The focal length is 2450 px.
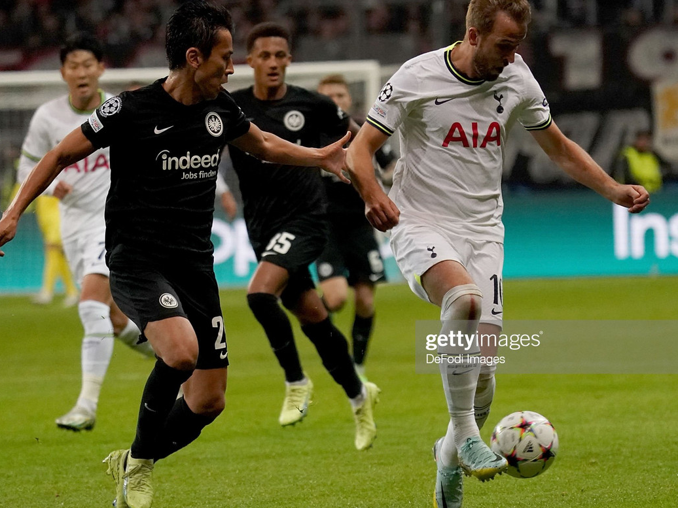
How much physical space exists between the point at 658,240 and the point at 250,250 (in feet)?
22.7

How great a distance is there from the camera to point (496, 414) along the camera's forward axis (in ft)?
52.5

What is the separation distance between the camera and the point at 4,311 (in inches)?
1288

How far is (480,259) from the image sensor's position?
1079 cm

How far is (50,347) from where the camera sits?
987 inches

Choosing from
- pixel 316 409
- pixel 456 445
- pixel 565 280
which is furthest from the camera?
pixel 565 280

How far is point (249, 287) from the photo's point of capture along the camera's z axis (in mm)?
14523

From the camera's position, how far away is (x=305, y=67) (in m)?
32.8

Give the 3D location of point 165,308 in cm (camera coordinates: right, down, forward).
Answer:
(-70, 22, 993)

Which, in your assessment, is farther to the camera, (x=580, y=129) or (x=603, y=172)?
(x=580, y=129)

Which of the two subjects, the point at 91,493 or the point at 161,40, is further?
the point at 161,40

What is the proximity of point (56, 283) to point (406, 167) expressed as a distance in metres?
27.6

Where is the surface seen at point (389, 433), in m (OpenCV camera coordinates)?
(0.31, 1.10, 15.00)

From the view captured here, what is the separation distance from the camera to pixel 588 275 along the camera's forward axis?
3773 cm

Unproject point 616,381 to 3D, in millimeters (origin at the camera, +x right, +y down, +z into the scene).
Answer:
(2117, 975, 18714)

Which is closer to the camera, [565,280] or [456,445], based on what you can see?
[456,445]

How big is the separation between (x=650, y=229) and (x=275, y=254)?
23190 millimetres

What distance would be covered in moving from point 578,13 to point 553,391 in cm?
2425

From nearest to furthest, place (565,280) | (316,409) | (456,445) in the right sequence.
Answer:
(456,445) < (316,409) < (565,280)

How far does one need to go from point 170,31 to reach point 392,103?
1197mm

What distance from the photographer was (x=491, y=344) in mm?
10574

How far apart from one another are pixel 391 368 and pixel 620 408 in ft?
16.2

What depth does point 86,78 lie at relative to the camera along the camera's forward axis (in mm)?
15850
